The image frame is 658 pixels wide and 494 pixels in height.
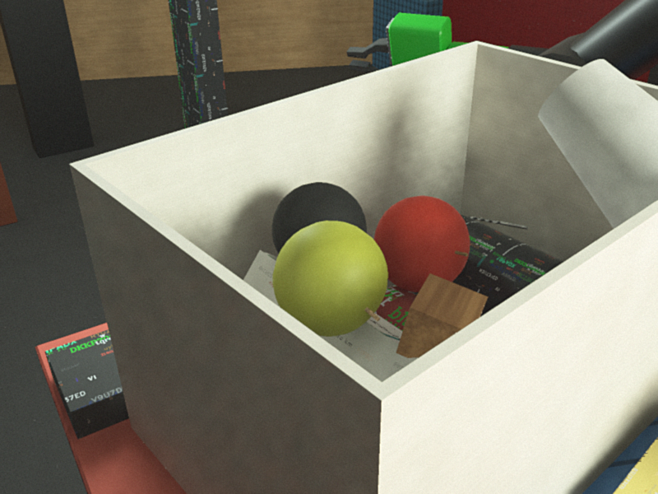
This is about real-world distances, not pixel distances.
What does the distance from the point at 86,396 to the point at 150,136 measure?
2.413 meters

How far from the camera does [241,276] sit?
524mm

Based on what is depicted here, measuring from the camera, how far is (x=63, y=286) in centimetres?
189.0

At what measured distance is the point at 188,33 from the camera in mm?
2303

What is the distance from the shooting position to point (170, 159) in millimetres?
440

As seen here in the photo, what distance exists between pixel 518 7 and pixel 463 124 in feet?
4.261

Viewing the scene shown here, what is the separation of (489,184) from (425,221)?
18.8 centimetres

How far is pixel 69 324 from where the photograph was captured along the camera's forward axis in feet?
5.732

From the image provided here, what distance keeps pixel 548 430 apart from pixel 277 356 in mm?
168

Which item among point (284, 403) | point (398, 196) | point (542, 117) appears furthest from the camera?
point (398, 196)

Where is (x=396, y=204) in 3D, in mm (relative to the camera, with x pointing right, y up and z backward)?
(51, 32, -516)

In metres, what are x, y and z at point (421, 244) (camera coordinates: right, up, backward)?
(0.066, 0.001, -0.487)

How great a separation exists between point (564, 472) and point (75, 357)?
1.230ft

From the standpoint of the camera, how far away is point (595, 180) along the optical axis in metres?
0.428

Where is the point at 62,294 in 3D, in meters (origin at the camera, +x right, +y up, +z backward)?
(-0.727, -0.129, -1.861)

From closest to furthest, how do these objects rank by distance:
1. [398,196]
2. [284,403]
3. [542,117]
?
1. [284,403]
2. [542,117]
3. [398,196]

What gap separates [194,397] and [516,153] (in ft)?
1.240

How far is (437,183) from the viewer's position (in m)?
0.649

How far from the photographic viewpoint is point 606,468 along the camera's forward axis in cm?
48.0

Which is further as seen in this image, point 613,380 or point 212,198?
point 212,198

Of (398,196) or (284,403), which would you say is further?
(398,196)

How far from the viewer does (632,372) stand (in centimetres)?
42.7
